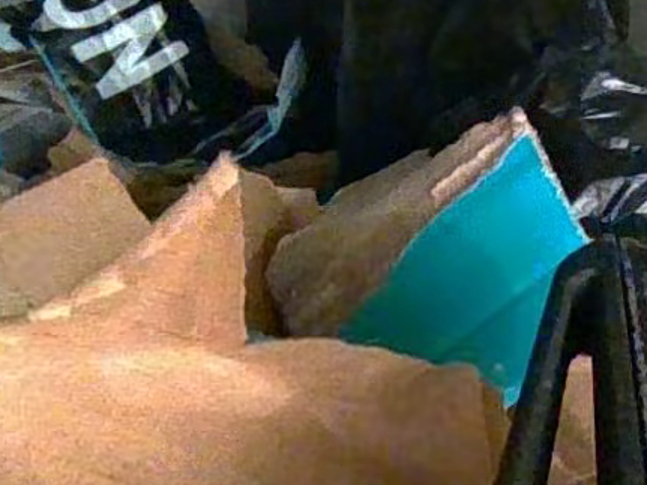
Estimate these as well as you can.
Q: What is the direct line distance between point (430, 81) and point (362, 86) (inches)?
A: 1.2 inches
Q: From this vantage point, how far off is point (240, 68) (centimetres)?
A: 41.3 centimetres
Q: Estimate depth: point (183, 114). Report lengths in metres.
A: 0.390 metres
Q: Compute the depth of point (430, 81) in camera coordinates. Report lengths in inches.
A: 10.0 inches
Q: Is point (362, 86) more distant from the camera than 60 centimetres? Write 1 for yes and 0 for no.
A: 0
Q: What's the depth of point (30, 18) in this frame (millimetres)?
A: 390 millimetres
